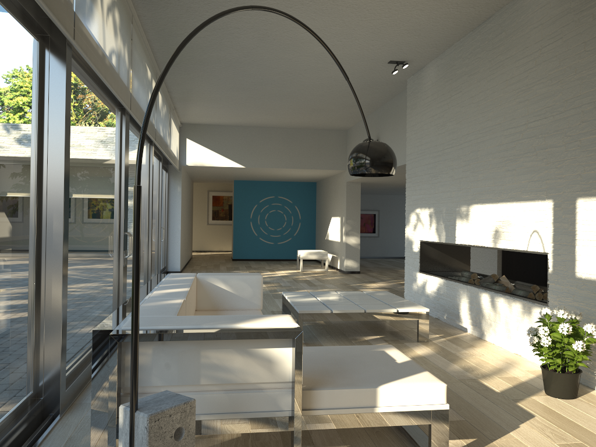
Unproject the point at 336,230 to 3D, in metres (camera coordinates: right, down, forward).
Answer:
(0.88, 0.32, 11.87)

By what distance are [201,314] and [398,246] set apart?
12.5 m

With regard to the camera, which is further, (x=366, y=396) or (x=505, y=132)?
(x=505, y=132)

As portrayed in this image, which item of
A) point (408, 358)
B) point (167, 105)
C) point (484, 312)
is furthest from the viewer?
point (167, 105)

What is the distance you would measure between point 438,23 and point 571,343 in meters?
3.26

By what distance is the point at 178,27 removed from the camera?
523 cm

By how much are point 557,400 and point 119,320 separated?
2.68m

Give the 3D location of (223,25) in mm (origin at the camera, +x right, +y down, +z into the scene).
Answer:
(-749, -1918, 5167)

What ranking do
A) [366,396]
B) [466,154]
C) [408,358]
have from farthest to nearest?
[466,154] > [408,358] > [366,396]

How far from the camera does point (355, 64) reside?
6380mm

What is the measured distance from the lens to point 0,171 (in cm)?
234

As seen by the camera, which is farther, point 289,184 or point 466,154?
point 289,184

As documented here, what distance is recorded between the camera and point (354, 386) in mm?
2286

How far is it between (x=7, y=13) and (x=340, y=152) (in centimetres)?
888

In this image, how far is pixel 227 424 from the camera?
2183 millimetres

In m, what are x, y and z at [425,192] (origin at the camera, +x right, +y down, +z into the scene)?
(1.56, -0.29, 6.34)

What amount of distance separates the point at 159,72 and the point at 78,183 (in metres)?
3.79

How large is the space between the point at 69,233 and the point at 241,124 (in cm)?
759

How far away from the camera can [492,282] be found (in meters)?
5.30

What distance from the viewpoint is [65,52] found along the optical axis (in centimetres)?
287

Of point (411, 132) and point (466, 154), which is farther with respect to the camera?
point (411, 132)

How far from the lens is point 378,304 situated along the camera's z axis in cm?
502

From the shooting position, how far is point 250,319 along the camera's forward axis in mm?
2312
